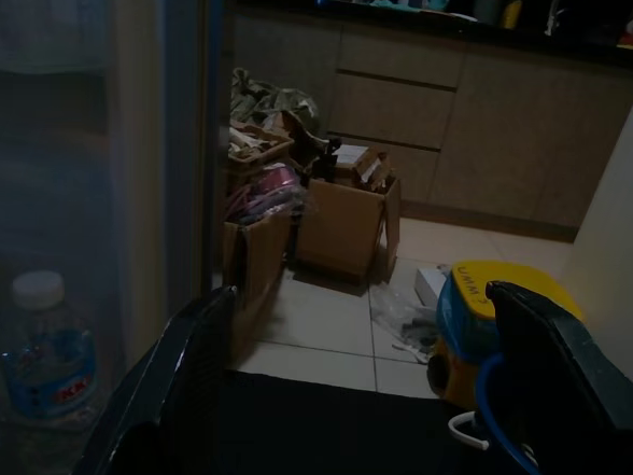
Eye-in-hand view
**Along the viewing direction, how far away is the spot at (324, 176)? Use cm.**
About 113.8 cm

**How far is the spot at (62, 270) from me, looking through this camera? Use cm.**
About 32.8 cm

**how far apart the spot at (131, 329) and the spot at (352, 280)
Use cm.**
About 86.3 cm

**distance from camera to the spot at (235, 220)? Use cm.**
About 87.5 cm

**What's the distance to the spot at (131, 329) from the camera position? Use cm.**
About 35.1 cm

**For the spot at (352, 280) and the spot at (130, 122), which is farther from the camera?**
The spot at (352, 280)

